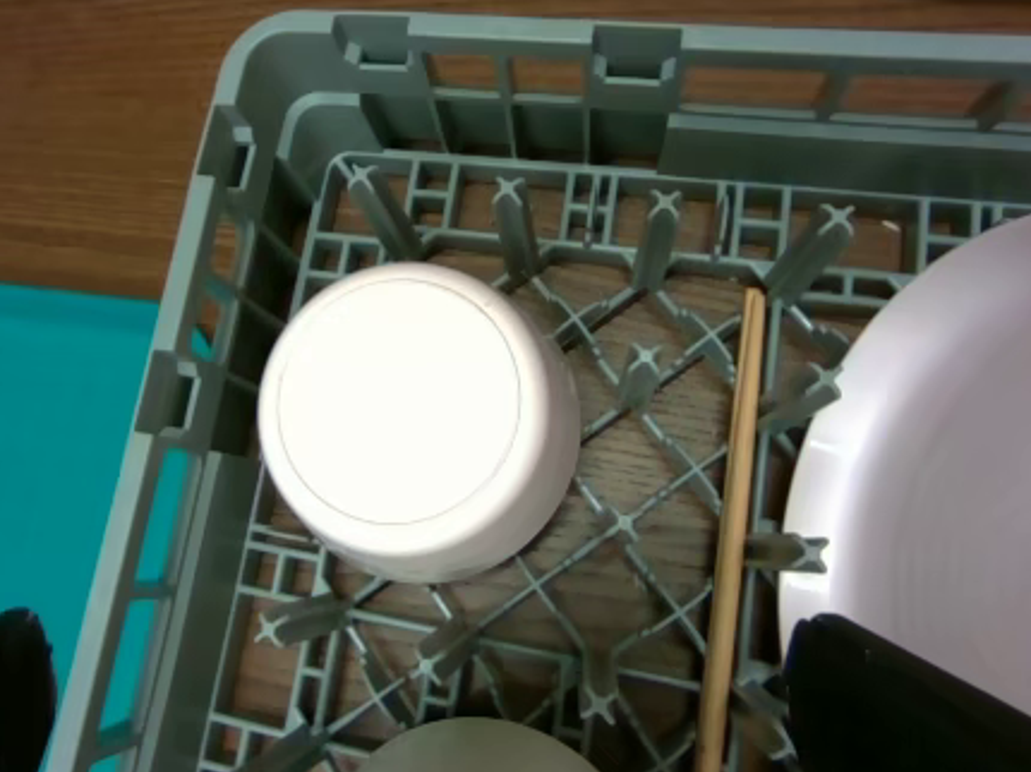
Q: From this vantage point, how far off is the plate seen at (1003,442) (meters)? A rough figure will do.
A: 0.22 meters
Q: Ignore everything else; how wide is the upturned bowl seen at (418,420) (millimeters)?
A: 111 millimeters
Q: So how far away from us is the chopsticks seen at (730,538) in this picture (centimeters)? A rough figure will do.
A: 28 centimeters
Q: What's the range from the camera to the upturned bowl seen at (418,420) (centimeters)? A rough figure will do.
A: 25 centimeters
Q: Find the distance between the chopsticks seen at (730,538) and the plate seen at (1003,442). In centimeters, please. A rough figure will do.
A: 9 centimeters
